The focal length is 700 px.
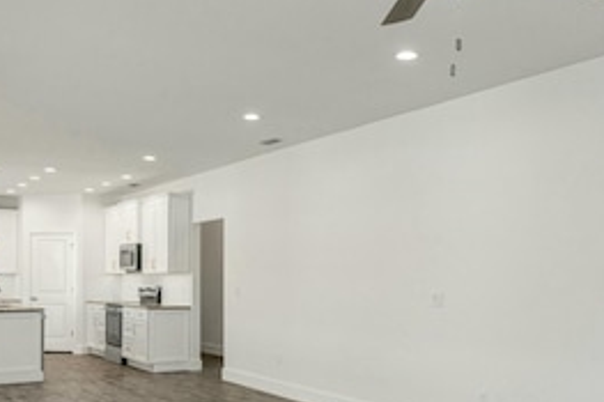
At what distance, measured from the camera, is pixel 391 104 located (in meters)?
5.88

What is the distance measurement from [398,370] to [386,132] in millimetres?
2135

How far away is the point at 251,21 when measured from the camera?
3.95 m

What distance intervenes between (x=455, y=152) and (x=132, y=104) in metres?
2.64

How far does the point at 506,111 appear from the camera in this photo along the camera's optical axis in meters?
5.26

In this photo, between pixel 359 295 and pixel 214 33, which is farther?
pixel 359 295

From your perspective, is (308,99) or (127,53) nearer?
(127,53)

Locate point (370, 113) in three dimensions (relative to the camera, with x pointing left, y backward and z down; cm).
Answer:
(-60, -621, -75)

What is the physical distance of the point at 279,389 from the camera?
765 centimetres

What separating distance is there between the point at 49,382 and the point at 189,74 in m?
5.31

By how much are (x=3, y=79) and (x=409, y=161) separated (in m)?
3.28

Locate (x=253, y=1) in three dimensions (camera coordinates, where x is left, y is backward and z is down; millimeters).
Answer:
(247, -3660, -1015)

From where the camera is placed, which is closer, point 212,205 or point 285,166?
point 285,166

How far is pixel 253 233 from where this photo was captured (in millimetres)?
8358

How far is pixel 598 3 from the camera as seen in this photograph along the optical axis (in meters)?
3.70

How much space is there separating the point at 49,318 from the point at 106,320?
152 cm

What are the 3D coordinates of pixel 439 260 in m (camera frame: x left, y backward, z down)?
(-1.13, -5.71, 0.50)

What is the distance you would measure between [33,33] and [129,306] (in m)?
6.40

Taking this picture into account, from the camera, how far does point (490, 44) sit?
172 inches

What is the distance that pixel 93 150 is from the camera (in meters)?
7.74

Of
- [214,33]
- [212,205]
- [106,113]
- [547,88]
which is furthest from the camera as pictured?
[212,205]

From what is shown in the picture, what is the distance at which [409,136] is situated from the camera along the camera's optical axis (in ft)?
20.1

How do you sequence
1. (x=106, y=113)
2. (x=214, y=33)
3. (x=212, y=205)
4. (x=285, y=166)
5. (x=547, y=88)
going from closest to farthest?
(x=214, y=33) < (x=547, y=88) < (x=106, y=113) < (x=285, y=166) < (x=212, y=205)
